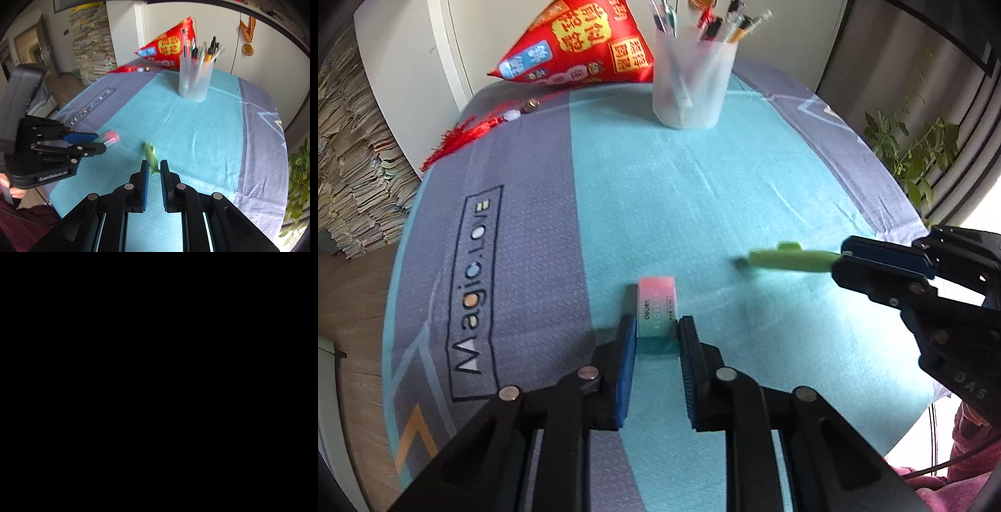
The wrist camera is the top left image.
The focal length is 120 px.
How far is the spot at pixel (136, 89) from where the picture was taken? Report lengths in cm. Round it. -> Around 28 centimetres
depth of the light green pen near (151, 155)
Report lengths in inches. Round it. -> Around 6 inches
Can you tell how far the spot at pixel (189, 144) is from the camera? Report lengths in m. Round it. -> Around 0.18 metres
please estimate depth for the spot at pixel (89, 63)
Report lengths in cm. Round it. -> Around 105 centimetres
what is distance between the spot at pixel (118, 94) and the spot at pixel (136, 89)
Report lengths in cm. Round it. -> Around 5 centimetres
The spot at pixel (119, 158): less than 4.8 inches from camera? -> Nope
